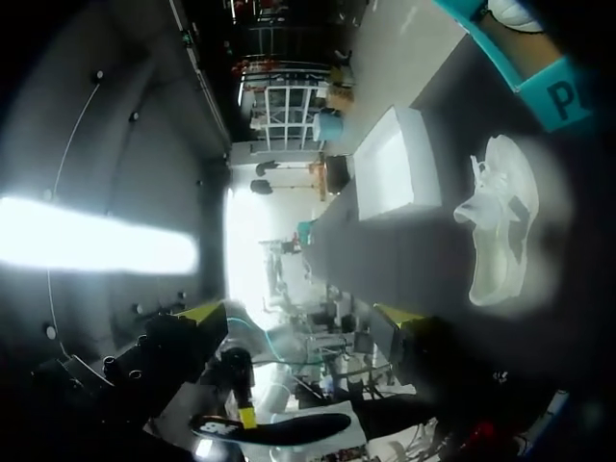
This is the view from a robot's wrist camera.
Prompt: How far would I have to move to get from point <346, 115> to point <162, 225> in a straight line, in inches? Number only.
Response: 146.6

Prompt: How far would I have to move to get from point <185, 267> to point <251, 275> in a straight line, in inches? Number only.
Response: 60.7

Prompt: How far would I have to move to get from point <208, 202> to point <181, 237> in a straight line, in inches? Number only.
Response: 52.0

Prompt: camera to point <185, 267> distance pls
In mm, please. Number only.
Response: 3667

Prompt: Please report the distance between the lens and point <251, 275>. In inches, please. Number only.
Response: 178.1

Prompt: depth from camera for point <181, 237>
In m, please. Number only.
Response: 3.562

